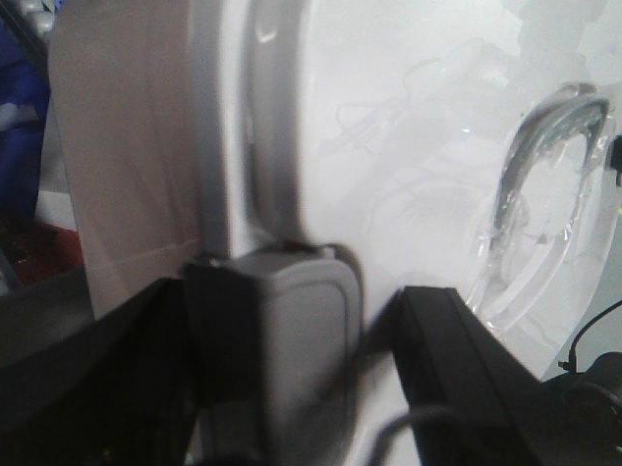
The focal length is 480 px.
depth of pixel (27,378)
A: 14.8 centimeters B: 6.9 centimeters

B

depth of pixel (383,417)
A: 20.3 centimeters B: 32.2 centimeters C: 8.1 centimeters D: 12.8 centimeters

D

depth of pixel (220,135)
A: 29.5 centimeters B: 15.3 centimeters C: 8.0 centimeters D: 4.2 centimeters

C

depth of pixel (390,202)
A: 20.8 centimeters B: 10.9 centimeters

B

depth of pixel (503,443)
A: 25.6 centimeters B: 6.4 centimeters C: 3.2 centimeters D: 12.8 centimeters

B

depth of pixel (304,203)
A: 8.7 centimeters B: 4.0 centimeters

A

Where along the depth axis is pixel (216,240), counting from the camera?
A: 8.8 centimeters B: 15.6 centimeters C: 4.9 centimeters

A

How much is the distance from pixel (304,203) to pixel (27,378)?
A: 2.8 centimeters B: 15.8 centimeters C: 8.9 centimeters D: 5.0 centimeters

D

